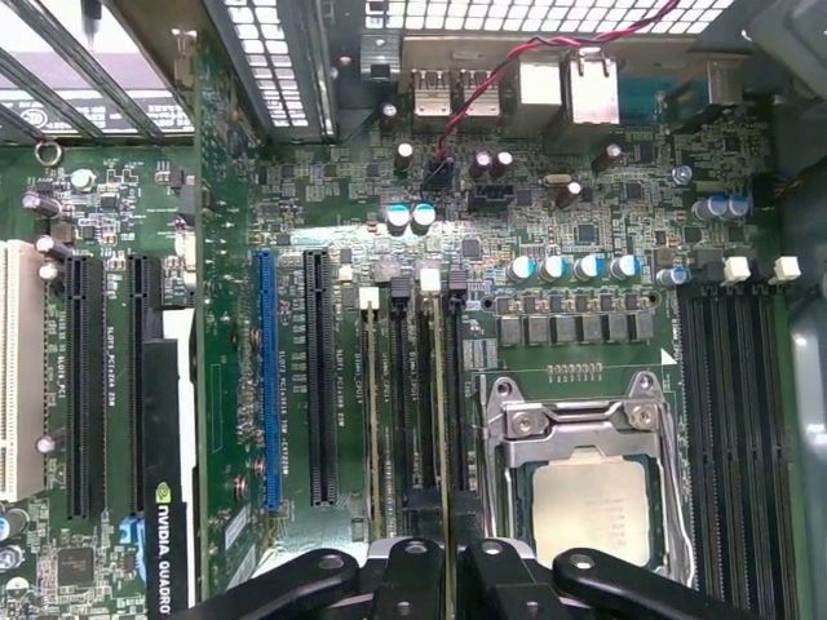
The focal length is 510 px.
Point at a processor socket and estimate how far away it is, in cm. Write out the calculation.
Pixel: (592, 508)
Opposite edges: (487, 485), (679, 477)
Size in the image = sqrt((679 - 487)**2 + (485 - 477)**2) = 192 px
True size ~ 7.3 cm
Distance from the camera = focal length * true size / size in the image = 510 * 7.3 / 192 = 19.4 cm
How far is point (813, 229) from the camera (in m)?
0.193
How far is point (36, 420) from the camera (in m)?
0.172
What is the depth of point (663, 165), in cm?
20.5
